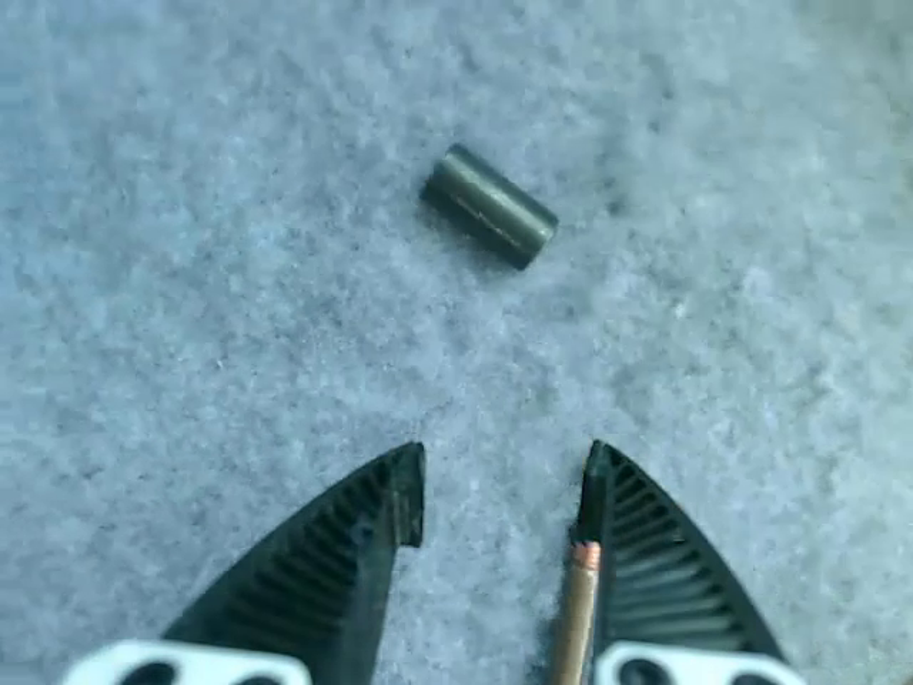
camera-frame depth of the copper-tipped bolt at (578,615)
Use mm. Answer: It's about 175 mm away.
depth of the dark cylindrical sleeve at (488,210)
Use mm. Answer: It's about 166 mm away.
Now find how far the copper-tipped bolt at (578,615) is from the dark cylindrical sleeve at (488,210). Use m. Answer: Roughly 0.111 m in a straight line.
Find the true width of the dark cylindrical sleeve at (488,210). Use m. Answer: About 0.017 m, judging by the image.
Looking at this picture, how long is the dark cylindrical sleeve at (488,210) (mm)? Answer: 35 mm.
